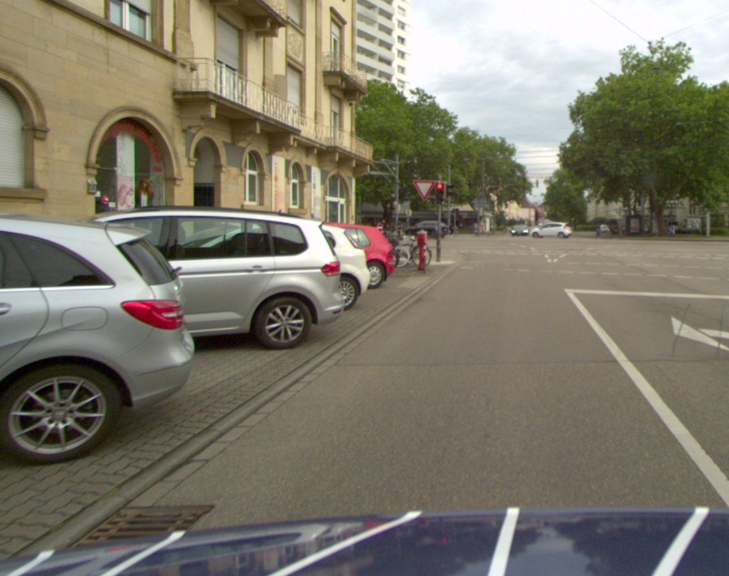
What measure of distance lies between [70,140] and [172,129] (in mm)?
3276

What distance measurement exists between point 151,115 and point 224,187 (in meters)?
3.65

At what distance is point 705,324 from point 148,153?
13895 millimetres

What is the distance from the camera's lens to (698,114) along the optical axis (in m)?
44.1

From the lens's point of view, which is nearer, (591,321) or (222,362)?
(222,362)

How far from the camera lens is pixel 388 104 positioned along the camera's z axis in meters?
76.5

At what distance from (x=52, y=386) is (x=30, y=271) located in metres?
0.73

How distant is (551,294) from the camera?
11.7 metres

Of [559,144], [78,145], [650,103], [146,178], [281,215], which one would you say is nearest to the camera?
[78,145]

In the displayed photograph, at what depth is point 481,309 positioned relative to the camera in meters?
10.7

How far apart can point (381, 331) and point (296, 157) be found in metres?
15.3

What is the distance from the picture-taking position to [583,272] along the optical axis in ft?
53.0

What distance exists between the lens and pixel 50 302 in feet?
14.3

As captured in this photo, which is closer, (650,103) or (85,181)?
(85,181)

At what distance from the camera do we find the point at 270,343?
7.21 m

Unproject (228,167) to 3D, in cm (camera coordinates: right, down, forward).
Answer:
(-378, -371, 1839)

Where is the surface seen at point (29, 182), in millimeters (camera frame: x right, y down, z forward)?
(-5745, -2003, 12007)

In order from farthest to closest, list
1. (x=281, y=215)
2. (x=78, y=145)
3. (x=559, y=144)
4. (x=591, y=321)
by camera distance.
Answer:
(x=559, y=144), (x=281, y=215), (x=78, y=145), (x=591, y=321)

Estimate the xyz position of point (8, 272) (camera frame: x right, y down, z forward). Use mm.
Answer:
(-2027, -127, 4087)

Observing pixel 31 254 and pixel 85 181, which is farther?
pixel 85 181

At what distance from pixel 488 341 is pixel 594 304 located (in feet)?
11.5

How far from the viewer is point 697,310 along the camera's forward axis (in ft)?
28.3

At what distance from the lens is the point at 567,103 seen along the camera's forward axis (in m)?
66.3
